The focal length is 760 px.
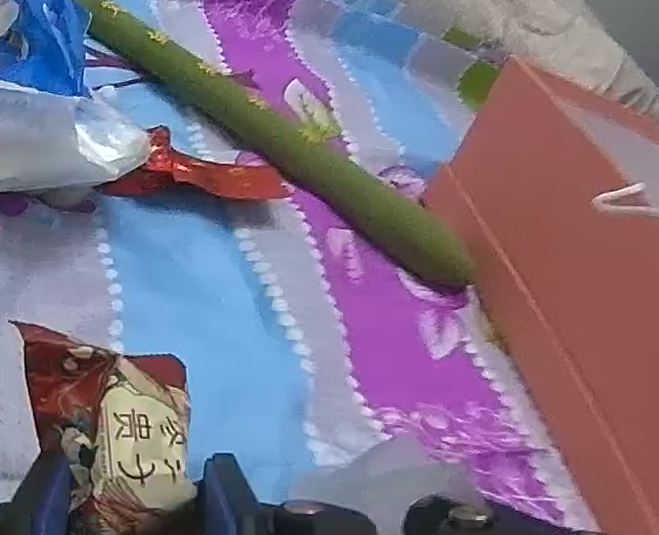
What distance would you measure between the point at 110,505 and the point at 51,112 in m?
0.186

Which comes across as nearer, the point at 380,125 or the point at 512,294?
the point at 512,294

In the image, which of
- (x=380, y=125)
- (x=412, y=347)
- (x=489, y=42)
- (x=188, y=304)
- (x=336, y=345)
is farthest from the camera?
(x=489, y=42)

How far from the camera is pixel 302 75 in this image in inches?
21.47

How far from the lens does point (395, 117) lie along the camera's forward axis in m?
0.575

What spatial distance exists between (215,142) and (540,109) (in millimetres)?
193

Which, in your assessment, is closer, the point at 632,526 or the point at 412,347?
the point at 632,526

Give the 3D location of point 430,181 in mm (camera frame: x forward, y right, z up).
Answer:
(538, 73, 60)

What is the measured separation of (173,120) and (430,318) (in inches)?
7.30

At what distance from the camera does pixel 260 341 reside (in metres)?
0.322

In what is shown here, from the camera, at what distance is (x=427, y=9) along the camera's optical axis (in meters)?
0.716

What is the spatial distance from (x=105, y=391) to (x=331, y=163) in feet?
1.011

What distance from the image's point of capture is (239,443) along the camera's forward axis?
274 millimetres

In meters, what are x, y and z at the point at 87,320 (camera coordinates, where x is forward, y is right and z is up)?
(0.287, -0.094, -0.020)

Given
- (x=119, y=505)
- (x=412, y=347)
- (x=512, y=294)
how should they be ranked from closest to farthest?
(x=119, y=505) → (x=412, y=347) → (x=512, y=294)

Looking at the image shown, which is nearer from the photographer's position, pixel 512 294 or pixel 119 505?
pixel 119 505

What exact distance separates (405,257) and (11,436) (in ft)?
0.841

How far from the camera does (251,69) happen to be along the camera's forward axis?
0.510m

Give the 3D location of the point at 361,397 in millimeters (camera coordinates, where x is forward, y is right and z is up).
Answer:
(335, 15, -57)

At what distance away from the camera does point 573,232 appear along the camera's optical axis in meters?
0.398

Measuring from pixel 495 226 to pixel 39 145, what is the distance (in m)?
0.279

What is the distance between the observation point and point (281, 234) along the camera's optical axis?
15.38 inches

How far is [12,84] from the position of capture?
27.3 cm
